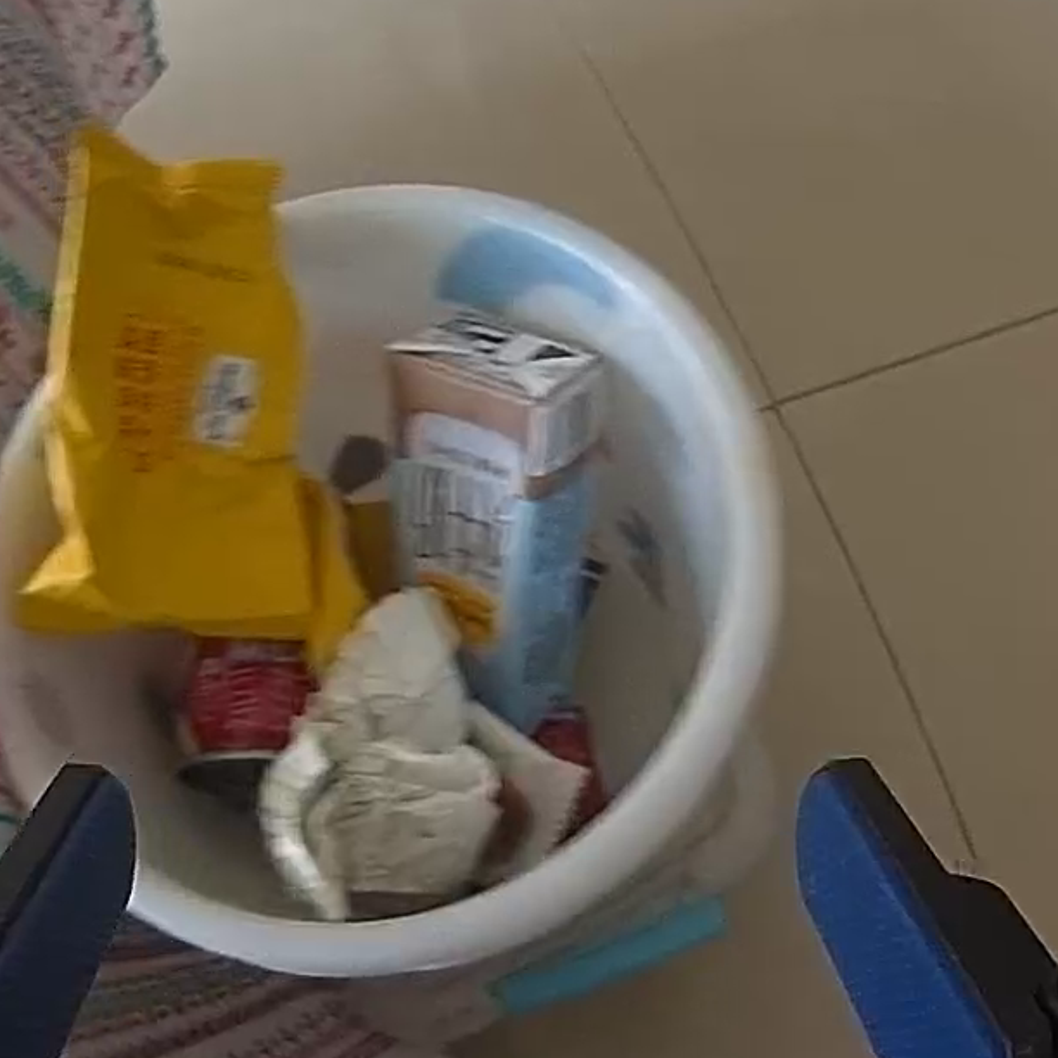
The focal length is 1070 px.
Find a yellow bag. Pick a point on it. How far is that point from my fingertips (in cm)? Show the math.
Where the fingertips would meet: at (477, 792), depth ≈ 12.9 cm
Yellow bag: at (187, 510), depth ≈ 25.2 cm
Forward = object depth - fingertip depth = 25.2 - 12.9 = 12.3 cm
Right of the fingertips ≈ -6.9 cm
Down from the fingertips ≈ -3.4 cm
Distance = √(forward² + right² + down²) = √(12.3² + (-6.9)² + (-3.4)²) = 14.5 cm
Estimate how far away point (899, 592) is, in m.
0.52
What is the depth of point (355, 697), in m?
0.26
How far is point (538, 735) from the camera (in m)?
0.32
